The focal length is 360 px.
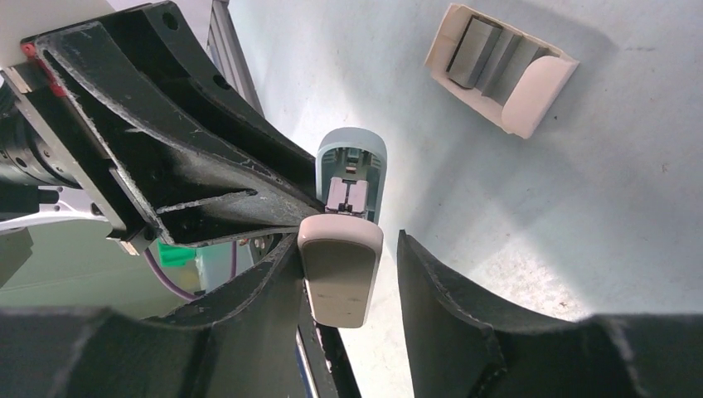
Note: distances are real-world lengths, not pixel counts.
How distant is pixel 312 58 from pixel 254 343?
0.266 meters

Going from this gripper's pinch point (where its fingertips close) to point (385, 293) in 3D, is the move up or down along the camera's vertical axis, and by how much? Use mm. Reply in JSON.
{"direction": "down", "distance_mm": 45}

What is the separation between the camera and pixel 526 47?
0.457ft

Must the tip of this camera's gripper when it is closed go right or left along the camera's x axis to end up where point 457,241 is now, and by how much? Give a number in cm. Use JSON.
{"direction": "right", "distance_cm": 5.3}

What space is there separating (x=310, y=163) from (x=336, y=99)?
0.113m

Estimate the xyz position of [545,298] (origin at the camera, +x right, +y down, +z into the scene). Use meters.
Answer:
(0.076, 0.040, 0.142)

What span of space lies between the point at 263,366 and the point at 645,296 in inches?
4.68

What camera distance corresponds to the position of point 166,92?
0.163 metres

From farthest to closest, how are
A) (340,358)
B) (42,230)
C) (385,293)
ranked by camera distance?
(42,230)
(340,358)
(385,293)

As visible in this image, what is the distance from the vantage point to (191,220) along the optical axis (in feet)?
0.581

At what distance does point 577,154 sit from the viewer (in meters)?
0.128

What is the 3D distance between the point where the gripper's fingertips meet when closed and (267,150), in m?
0.060

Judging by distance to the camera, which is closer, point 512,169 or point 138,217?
point 512,169

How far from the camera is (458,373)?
0.063 m

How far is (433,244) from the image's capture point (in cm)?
19.3

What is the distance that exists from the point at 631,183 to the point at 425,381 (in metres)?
0.091

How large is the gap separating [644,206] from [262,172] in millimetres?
138

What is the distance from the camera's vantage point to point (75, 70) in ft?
0.408

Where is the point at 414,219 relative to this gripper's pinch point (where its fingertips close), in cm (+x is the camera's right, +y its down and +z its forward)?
(3.6, -0.5, 5.4)

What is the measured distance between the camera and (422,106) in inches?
7.52

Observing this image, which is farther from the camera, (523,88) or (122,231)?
(122,231)

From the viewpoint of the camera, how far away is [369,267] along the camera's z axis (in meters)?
0.134

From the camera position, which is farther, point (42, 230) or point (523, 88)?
point (42, 230)

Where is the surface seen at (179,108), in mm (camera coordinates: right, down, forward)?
(-74, -38, 150)

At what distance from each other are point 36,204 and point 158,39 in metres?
0.164

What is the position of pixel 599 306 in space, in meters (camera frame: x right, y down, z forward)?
(0.087, 0.038, 0.125)

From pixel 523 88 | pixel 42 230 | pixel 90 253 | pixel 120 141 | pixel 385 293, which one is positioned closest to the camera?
pixel 523 88
